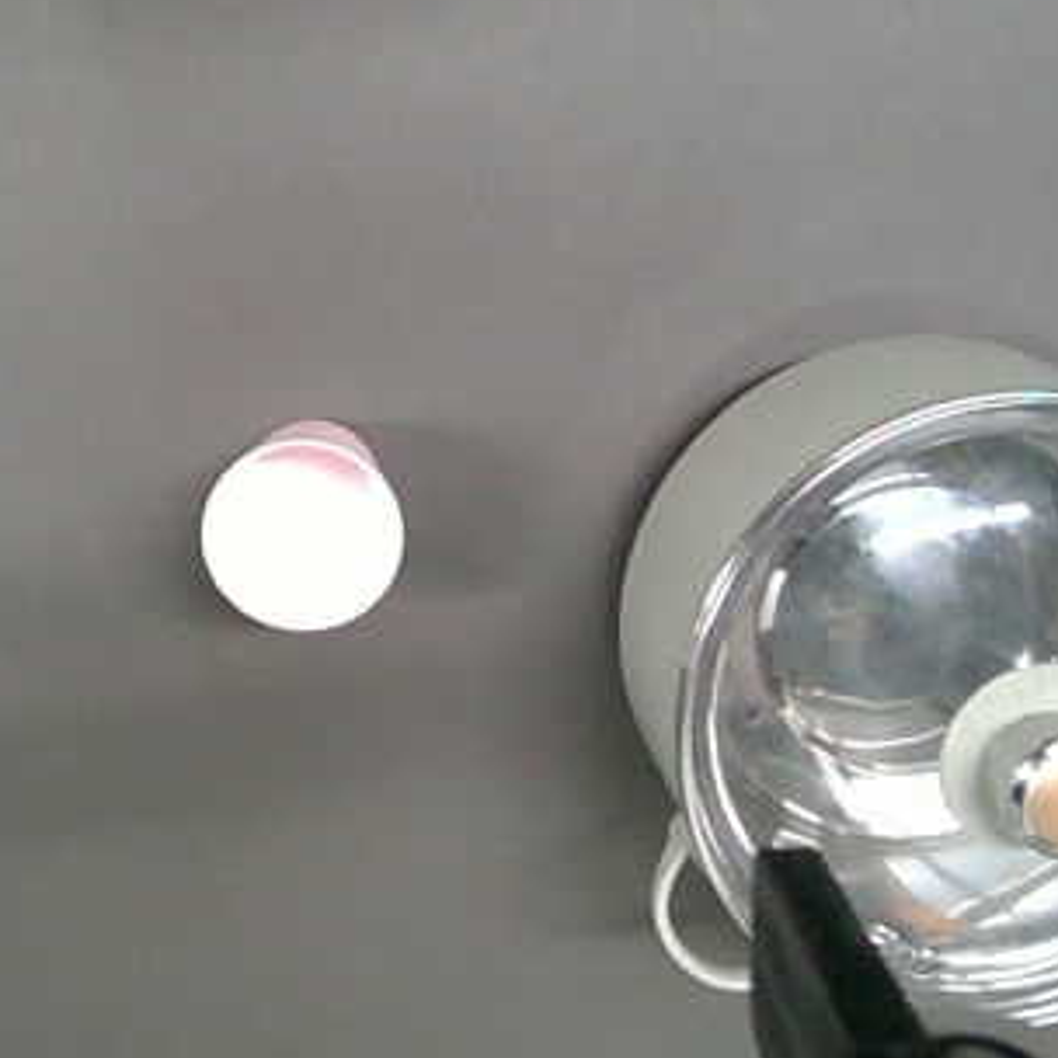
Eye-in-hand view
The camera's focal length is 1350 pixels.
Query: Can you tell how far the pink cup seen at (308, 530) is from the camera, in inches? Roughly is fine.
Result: 21 inches.
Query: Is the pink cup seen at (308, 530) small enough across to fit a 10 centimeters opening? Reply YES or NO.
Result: YES.
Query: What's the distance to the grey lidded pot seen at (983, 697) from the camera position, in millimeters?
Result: 452 millimeters.
